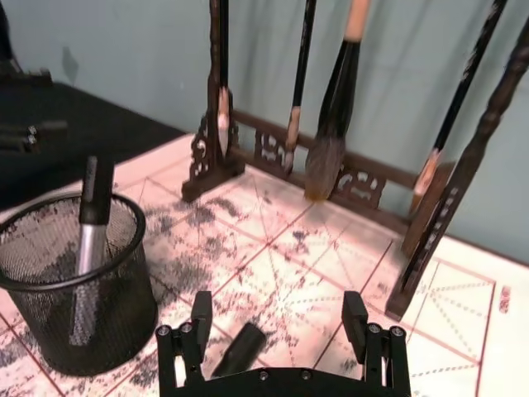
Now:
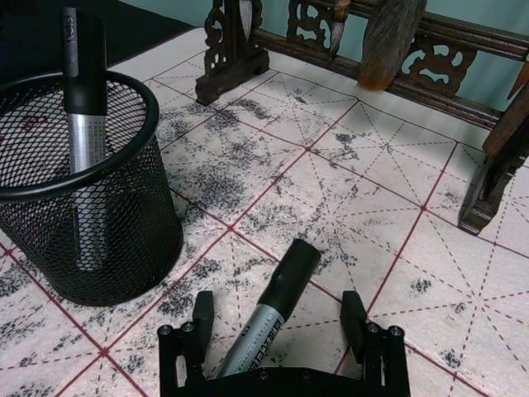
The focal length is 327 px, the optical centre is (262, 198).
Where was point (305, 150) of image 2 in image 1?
[266, 244]
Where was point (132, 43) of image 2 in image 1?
[134, 146]
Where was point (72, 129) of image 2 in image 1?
[81, 235]
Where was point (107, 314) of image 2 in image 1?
[87, 384]
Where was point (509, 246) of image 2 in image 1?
[424, 331]
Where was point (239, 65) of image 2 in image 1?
[218, 171]
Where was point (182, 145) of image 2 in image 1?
[165, 237]
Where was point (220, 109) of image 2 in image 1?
[200, 207]
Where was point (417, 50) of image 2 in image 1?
[347, 174]
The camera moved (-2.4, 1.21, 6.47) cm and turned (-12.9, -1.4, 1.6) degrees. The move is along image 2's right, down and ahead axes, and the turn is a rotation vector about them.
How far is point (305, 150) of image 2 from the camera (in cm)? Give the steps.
In image 1: (266, 244)
Lens distortion: small
Corrected for the turn = (266, 244) rotated by (12.9, 1.4, -1.6) degrees = (274, 170)
Parallax in x = 274 - 305 = -31 px
Pixels from centre = 274 - 262 = 12 px
Depth = (focal length * move right - pixels from centre * move ahead) / parallax = (327 * (-2.4) - 12 * 6.47) / (-31) = (-784.8 - 77.64) / (-31) = -862.44 / (-31) = 27.8 cm
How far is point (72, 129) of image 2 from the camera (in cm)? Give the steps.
In image 1: (81, 235)
Lens distortion: small
Corrected for the turn = (81, 235) rotated by (12.9, 1.4, -1.6) degrees = (92, 166)
Parallax in y = 166 - 129 = 37 px
Pixels from centre = 166 - 198 = -32 px
Depth = (focal length * move down - pixels from centre * move ahead) / parallax = (327 * 1.21 - (-32) * 6.47) / 37 = (395.67 - (-207.04)) / 37 = 602.71 / 37 = 16.3 cm
